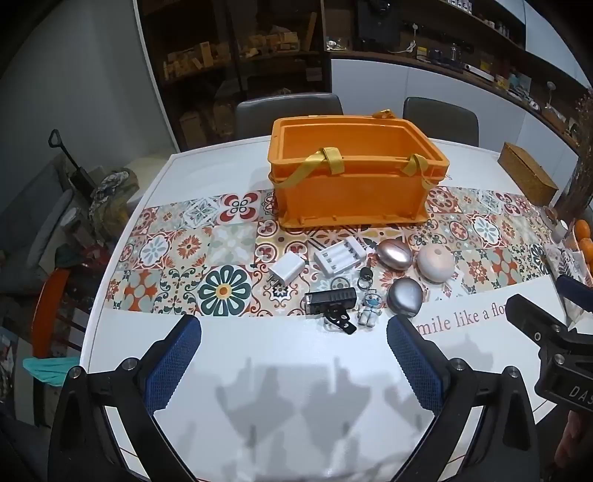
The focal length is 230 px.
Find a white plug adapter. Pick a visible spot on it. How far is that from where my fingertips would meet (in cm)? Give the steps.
Where the fingertips would meet: pixel (293, 311), depth ≈ 13.1 cm
White plug adapter: pixel (286, 268), depth ≈ 34.3 cm
Forward = object depth − fingertip depth = 34.3 − 13.1 = 21.2 cm
Right of the fingertips ≈ -1.1 cm
Down from the fingertips ≈ -1.1 cm
Distance = √(forward² + right² + down²) = √(21.2² + (-1.1)² + (-1.1)²) = 21.3 cm
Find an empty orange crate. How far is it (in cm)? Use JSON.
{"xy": [356, 193], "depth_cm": 35.5}
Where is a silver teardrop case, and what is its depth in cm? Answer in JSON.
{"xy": [405, 297], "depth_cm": 29.3}
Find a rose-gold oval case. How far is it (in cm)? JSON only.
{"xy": [395, 254], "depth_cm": 33.5}
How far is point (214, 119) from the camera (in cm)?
108.6
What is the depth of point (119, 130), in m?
1.14
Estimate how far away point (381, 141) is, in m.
0.43
